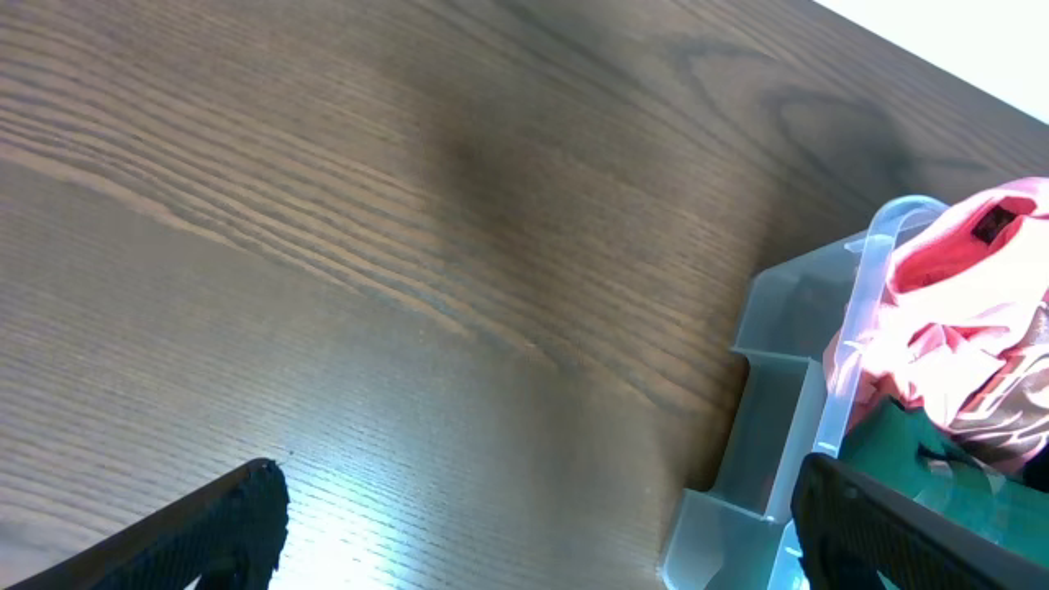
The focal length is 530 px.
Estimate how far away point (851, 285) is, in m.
0.277
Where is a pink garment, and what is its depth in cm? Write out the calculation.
Location: (967, 285)
Edge pixels: (911, 406), (1010, 183)
Span in pixels = √((1010 − 911)² + (406 − 183)²) = 244 px
Physical span ≈ 11.3 cm
Depth = focal length × physical span ÷ span in pixels = 530 × 11.3 ÷ 244 = 24.5 cm
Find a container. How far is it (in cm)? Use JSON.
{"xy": [733, 549], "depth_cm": 31.1}
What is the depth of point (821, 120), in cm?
42.1
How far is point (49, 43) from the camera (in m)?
0.320
